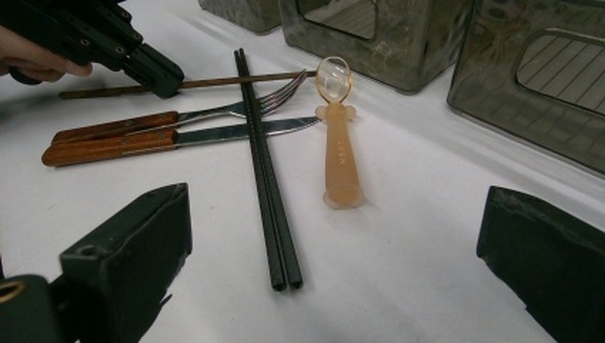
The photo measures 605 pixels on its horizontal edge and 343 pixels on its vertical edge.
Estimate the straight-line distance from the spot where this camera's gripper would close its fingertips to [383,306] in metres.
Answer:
0.06

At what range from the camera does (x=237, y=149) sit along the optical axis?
0.21 m

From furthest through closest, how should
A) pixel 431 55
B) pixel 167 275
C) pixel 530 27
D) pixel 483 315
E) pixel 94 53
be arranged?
pixel 94 53
pixel 431 55
pixel 530 27
pixel 483 315
pixel 167 275

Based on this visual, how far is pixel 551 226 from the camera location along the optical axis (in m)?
0.06

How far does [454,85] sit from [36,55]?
0.29 metres

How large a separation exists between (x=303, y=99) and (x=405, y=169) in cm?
10.0

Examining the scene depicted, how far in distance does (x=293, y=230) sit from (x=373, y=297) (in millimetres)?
52

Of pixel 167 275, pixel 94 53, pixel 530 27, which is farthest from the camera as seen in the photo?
pixel 94 53

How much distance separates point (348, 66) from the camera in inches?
9.87

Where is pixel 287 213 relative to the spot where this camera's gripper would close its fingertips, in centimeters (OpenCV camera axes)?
(-1.7, 1.4, 5.9)

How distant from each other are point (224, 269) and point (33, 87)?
329 millimetres

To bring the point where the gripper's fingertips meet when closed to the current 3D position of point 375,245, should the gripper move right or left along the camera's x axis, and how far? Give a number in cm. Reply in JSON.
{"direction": "right", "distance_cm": 2.7}

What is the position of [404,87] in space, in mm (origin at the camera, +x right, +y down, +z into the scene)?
(73, -61, 220)

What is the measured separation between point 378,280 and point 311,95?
15.1cm

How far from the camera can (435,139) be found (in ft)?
0.63

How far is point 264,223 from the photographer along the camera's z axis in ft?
0.55

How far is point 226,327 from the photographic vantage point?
0.448 ft

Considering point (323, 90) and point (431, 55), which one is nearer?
point (431, 55)

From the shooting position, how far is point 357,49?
23.3 cm

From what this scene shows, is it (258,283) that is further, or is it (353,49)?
(353,49)

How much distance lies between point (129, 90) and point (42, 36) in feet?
0.24

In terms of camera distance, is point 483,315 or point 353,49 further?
point 353,49

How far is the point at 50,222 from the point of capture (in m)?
0.20

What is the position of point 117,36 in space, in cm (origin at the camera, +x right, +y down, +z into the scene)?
(-14.5, -10.7, 24.2)

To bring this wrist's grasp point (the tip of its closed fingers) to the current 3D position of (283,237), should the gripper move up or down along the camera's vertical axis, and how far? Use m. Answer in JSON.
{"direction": "down", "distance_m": 0.025}

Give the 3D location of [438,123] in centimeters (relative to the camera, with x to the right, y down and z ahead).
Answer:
(8.9, -3.2, 20.0)

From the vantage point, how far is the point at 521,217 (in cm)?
7.1
